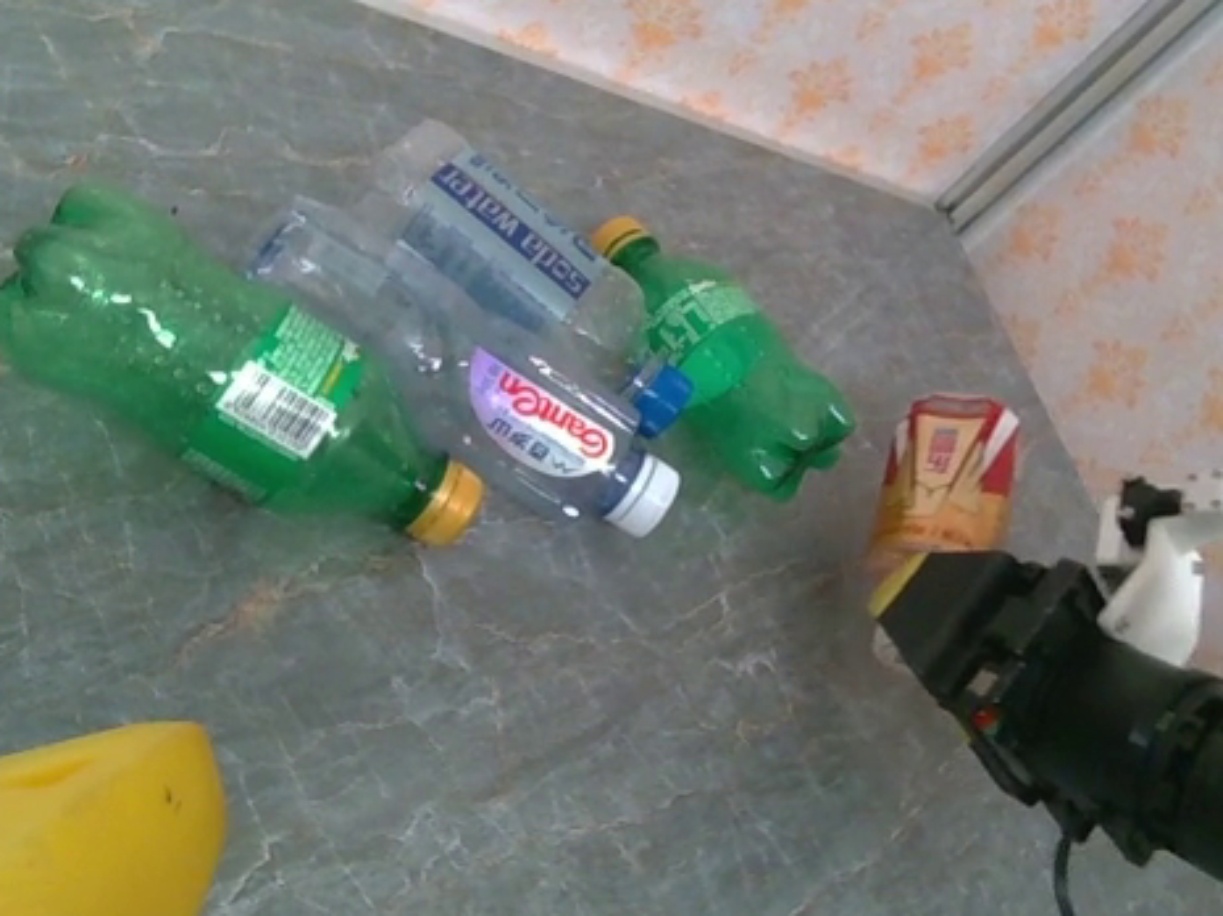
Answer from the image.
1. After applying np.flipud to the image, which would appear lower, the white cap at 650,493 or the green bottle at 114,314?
The green bottle.
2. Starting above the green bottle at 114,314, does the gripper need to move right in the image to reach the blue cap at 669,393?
Yes.
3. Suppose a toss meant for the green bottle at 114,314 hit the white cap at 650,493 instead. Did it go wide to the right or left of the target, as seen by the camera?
Right.
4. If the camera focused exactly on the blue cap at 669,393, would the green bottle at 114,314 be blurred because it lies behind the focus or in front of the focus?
In front of the focus.
